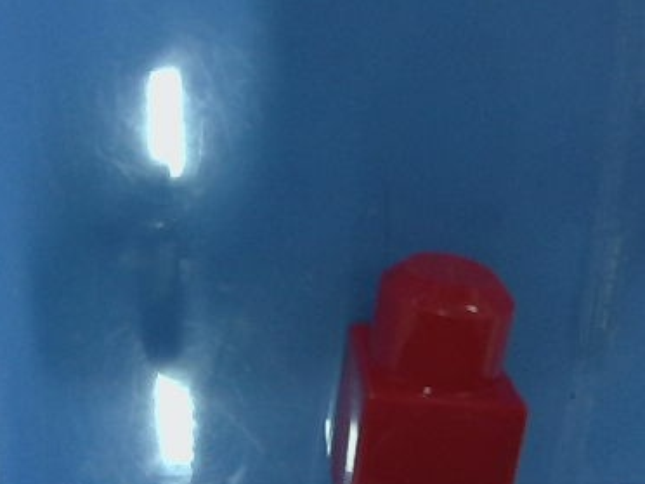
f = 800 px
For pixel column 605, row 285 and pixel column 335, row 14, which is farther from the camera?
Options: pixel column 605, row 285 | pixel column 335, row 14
pixel column 605, row 285
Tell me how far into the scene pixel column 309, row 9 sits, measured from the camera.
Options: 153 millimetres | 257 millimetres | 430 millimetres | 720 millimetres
153 millimetres
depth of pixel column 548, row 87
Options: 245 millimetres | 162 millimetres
162 millimetres
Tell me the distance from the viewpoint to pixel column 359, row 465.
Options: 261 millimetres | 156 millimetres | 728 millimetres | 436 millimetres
156 millimetres
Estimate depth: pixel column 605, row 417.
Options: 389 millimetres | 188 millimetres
188 millimetres
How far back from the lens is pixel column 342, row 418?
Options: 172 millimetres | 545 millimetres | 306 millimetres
172 millimetres
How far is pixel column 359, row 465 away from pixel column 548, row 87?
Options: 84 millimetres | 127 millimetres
84 millimetres
